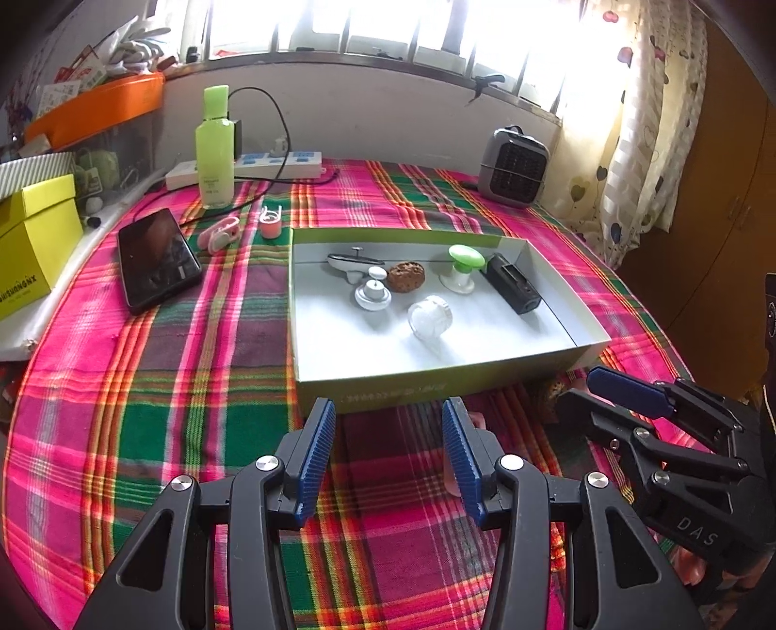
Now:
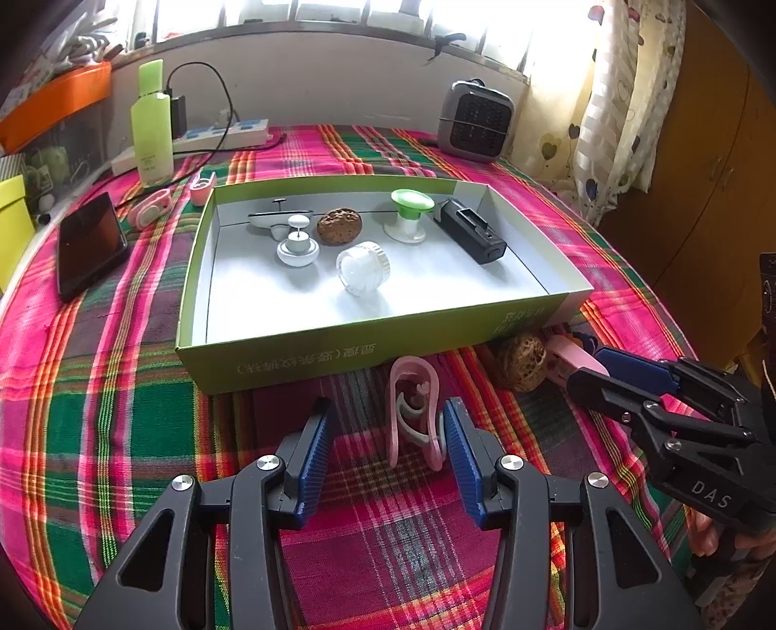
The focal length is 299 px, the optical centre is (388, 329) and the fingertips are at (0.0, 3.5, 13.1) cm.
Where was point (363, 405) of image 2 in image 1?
[430, 430]
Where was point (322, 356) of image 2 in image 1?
[407, 391]
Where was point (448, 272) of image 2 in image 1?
[494, 321]
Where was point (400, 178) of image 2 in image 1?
[453, 233]
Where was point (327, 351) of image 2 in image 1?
[410, 387]
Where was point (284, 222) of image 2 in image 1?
[363, 270]
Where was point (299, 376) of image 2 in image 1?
[383, 405]
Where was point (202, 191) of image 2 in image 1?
[272, 225]
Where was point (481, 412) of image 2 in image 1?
[520, 444]
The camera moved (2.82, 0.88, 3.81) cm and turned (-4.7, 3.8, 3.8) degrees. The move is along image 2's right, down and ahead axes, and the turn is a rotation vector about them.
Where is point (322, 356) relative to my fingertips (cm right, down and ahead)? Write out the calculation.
In image 1: (407, 391)
Lens distortion: small
Without the rotation = (407, 391) rotated by (4.7, -3.8, -3.8) degrees = (390, 365)
Disparity in x = 390 - 322 = 68 px
Pixels from centre = 390 - 388 = 2 px
Depth = (focal length × move right - pixels from centre × move ahead) / disparity = (299 × 2.82 - 2 × 3.81) / 68 = (843.18 - 7.62) / 68 = 835.56 / 68 = 12.3 cm
Right of the camera = (x - centre x) × depth / focal length = (322 - 388) × 12.3 / 299 = -2.7 cm
Down from the camera = (y - centre y) × depth / focal length = (356 - 329) × 12.3 / 299 = 1.1 cm
Offset = (right, down, depth) - fingertips = (-2.7, 1.1, 12.3) - (0.0, 3.5, 13.1) = (-2.7, -2.4, -0.8) cm
Between the fingers? no
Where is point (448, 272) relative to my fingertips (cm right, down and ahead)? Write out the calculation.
In image 1: (494, 321)
Lens distortion: too large to triangulate
Depth by eye ≈ 20.2 cm
Right of the camera ≈ 4.2 cm
Down from the camera ≈ -4.0 cm
Offset = (right, down, depth) - fingertips = (4.2, -4.0, 20.2) - (0.0, 3.5, 13.1) = (4.2, -7.5, 7.1) cm
Between the fingers? no
